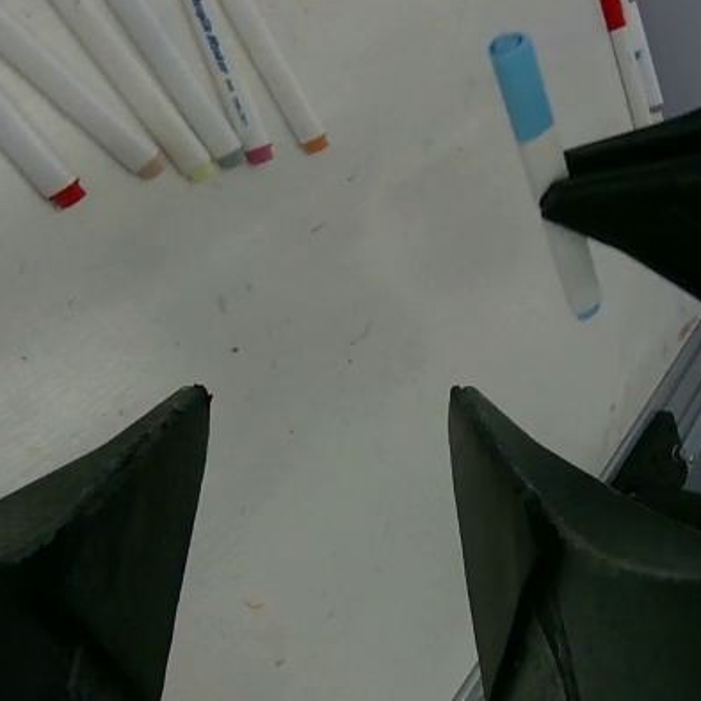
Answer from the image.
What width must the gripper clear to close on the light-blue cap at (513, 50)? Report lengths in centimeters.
1.2 cm
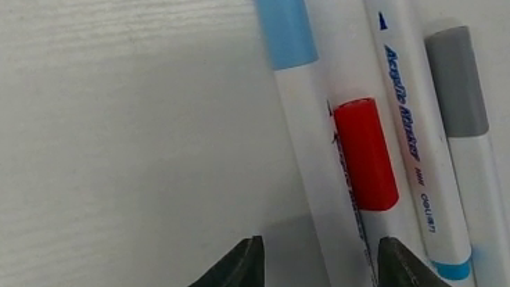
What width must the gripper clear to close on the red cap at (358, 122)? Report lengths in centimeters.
1.2 cm
